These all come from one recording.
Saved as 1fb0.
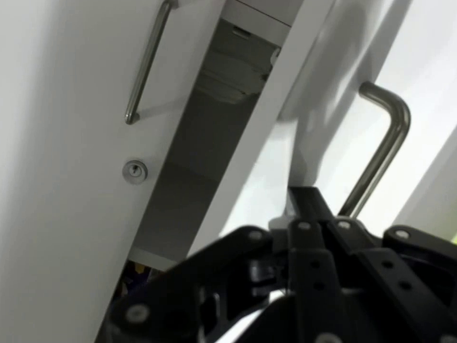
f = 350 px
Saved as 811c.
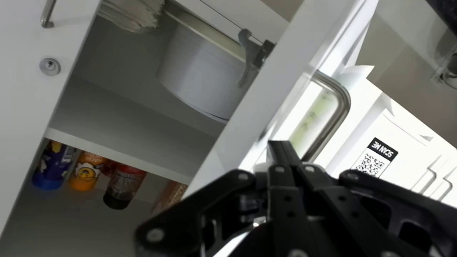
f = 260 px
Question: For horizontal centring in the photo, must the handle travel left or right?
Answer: Right.

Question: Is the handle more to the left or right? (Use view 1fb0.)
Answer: Right.

